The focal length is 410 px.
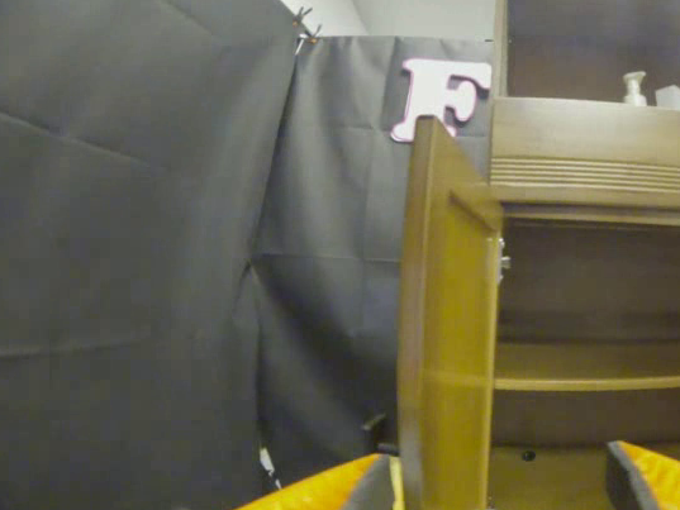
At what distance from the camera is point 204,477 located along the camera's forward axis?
73.7 centimetres

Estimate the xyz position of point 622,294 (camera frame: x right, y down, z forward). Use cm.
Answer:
(53.8, 9.1, 64.0)

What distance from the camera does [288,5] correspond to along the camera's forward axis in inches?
49.28

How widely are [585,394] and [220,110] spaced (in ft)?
3.680

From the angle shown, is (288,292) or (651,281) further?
(288,292)

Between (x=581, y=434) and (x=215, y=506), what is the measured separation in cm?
84.7

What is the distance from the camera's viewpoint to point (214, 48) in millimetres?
899

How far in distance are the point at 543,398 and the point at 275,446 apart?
2.426 feet

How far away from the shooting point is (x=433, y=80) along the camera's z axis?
1068 millimetres

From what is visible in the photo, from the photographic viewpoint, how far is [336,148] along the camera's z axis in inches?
42.96

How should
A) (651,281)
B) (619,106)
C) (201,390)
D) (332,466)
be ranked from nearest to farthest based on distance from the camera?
(619,106) < (651,281) < (201,390) < (332,466)

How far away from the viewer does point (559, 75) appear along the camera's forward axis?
0.718 metres

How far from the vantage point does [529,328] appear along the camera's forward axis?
710 mm

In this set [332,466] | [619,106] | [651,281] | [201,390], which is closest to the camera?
[619,106]

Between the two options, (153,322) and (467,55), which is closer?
(153,322)

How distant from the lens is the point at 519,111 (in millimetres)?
437

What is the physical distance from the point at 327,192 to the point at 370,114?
28.7cm

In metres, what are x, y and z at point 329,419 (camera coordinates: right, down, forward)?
(-0.057, 0.483, 0.998)

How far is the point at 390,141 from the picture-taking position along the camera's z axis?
1.064m

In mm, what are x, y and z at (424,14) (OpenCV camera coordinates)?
(374, -1693, 2083)

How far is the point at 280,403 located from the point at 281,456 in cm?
18.9

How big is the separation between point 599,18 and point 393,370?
3.462ft
